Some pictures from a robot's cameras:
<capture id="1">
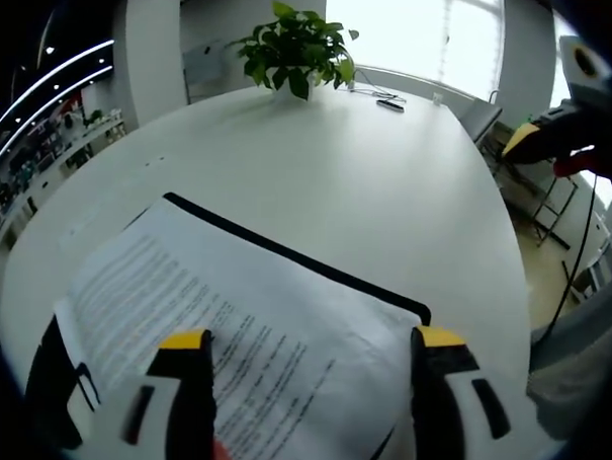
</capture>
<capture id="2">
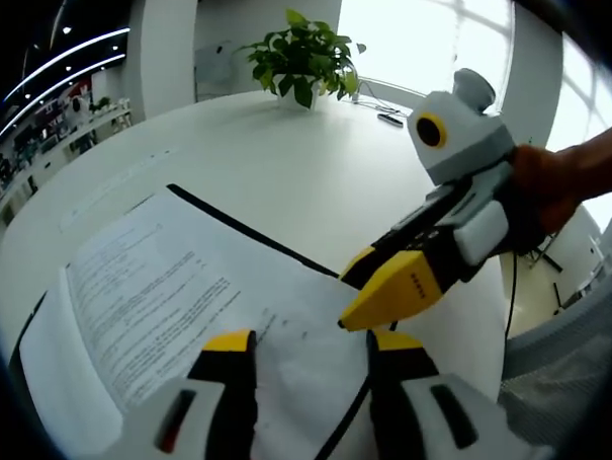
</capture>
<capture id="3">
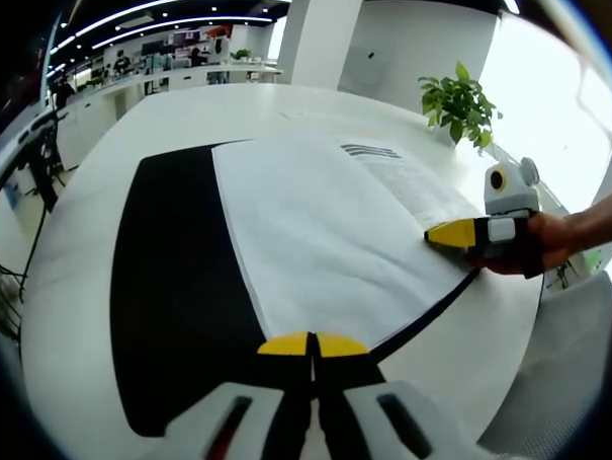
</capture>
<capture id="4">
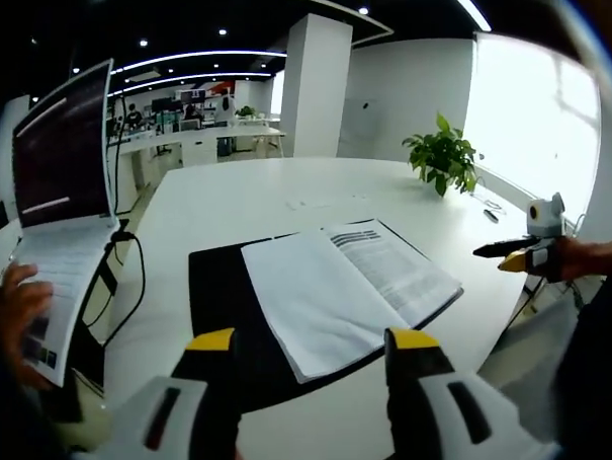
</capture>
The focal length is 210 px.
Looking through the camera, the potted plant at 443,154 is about 77 centimetres away.
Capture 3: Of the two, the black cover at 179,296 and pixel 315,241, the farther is pixel 315,241.
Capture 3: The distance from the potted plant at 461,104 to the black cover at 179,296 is 99 centimetres.
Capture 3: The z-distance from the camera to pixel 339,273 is 15 centimetres.
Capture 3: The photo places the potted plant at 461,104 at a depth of 57 centimetres.
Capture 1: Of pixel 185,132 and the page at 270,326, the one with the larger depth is pixel 185,132.
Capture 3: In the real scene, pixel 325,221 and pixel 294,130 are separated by 25 centimetres, point to point.
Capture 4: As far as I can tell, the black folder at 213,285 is 33 centimetres from the camera.
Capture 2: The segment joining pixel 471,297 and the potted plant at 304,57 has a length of 69 centimetres.
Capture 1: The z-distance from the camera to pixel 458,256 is 17 centimetres.
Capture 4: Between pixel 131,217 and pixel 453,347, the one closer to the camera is pixel 453,347.
